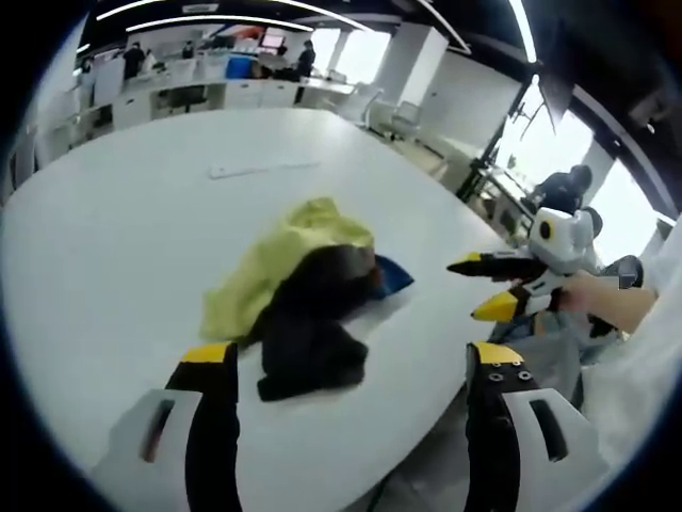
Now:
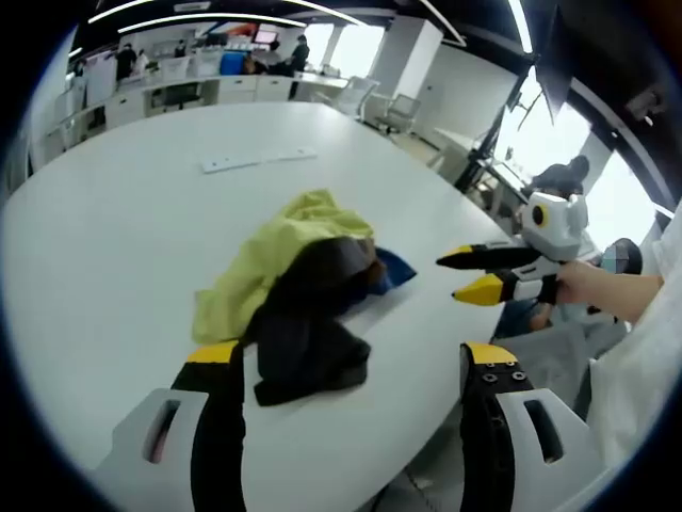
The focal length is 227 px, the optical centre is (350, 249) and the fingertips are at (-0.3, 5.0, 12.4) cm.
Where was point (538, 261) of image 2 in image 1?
[545, 275]
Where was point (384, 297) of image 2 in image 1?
[382, 302]
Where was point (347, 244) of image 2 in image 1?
[349, 251]
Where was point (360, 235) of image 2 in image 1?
[361, 243]
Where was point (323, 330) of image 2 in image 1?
[324, 331]
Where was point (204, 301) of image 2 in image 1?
[212, 301]
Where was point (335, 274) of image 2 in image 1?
[336, 279]
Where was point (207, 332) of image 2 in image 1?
[214, 329]
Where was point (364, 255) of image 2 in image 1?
[365, 262]
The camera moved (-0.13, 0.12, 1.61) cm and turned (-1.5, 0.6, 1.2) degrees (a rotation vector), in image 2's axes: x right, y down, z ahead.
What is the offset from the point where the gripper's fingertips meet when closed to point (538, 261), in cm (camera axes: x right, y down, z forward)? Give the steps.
In image 1: (545, 275)
Lens distortion: too large to triangulate
Depth by eye ≈ 18.3 cm
Right of the camera ≈ 20.5 cm
Down from the camera ≈ 1.3 cm
Offset = (right, down, depth) − fingertips = (20.5, 1.3, 18.3) − (-0.3, 5.0, 12.4) = (20.8, -3.7, 5.9) cm
Between the fingers? no
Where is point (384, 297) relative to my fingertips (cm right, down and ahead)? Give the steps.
In image 1: (382, 302)
Lens distortion: small
Corrected for the turn = (382, 302) rotated by (1.5, -0.6, -1.2) degrees = (380, 295)
Parallax in x = 380 − 384 = -4 px, too small to triangulate
Depth by eye ≈ 31.4 cm
Right of the camera = (x − centre x) × depth / focal length = (384 − 350) × 31.4 / 227 = 4.7 cm
Down from the camera = (y − centre y) × depth / focal length = (297 − 249) × 31.4 / 227 = 6.6 cm
Offset = (right, down, depth) − fingertips = (4.7, 6.6, 31.4) − (-0.3, 5.0, 12.4) = (5.0, 1.6, 19.0) cm
Between the fingers? no
